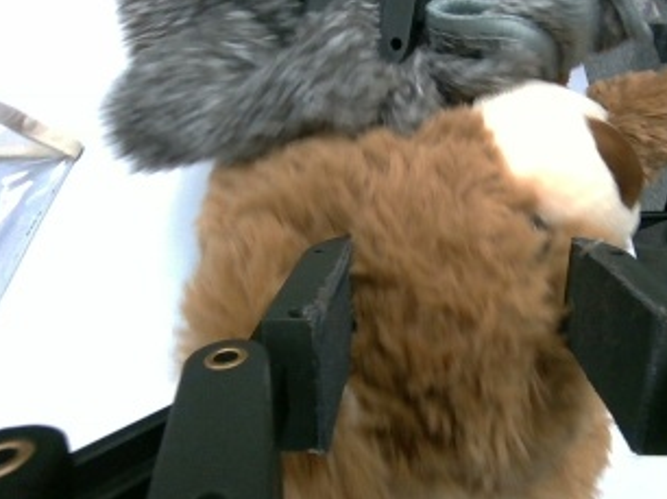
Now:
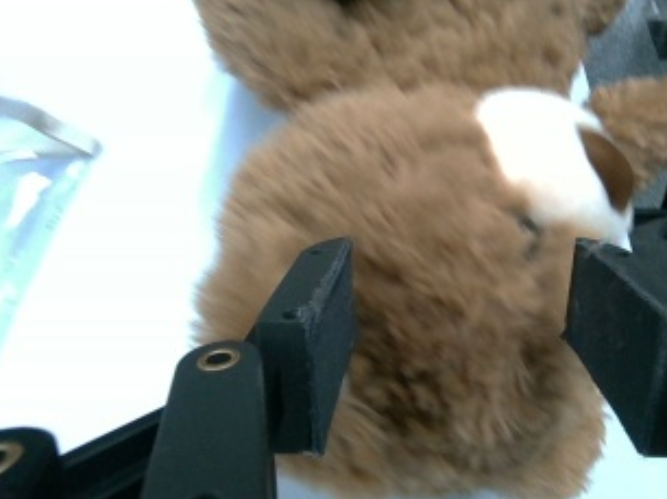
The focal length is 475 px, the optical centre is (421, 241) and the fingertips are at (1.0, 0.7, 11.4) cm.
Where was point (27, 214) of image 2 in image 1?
[5, 218]
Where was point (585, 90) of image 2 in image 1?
[584, 84]
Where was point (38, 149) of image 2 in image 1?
[17, 151]
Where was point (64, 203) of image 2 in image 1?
[43, 208]
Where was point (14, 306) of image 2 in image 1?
out of view
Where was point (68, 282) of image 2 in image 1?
[46, 288]
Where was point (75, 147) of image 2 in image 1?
[56, 149]
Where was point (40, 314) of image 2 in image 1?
[16, 322]
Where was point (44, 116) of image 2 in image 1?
[24, 118]
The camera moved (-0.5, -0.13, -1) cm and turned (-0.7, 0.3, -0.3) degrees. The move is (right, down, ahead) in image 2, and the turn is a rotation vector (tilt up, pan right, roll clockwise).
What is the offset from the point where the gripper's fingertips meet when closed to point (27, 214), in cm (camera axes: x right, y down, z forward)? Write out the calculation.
In image 1: (5, 218)
Lens distortion: small
Without the rotation = (5, 218) rotated by (0.7, -0.3, 0.3) degrees = (0, 210)
Parallax in x = 0 - 27 = -27 px
Pixels from centre = 0 - 421 = -421 px
Depth = (focal length * move right - pixels from centre * move ahead) / parallax = (475 * (-0.5) - (-421) * (-1)) / (-27) = (-237.5 - 421) / (-27) = -658.5 / (-27) = 24.4 cm
Right of the camera: about -20.5 cm
Down from the camera: about -1.4 cm
Offset = (right, down, depth) - fingertips = (-20.5, -1.4, 24.4) - (1.0, 0.7, 11.4) = (-21.5, -2.1, 13.0) cm
Between the fingers? no
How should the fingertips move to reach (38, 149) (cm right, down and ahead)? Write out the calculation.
In image 1: (17, 151)
Lens distortion: small
Without the rotation = (17, 151) rotated by (0.7, -0.3, 0.3) degrees = (12, 142)
Parallax in x = 12 - 38 = -26 px
Pixels from centre = 12 - 421 = -409 px
Depth = (focal length * move right - pixels from centre * move ahead) / parallax = (475 * (-0.5) - (-409) * (-1)) / (-26) = (-237.5 - 409) / (-26) = -646.5 / (-26) = 24.9 cm
Right of the camera: about -20.3 cm
Down from the camera: about -4.9 cm
Offset = (right, down, depth) - fingertips = (-20.3, -4.9, 24.9) - (1.0, 0.7, 11.4) = (-21.3, -5.6, 13.5) cm
Between the fingers? no
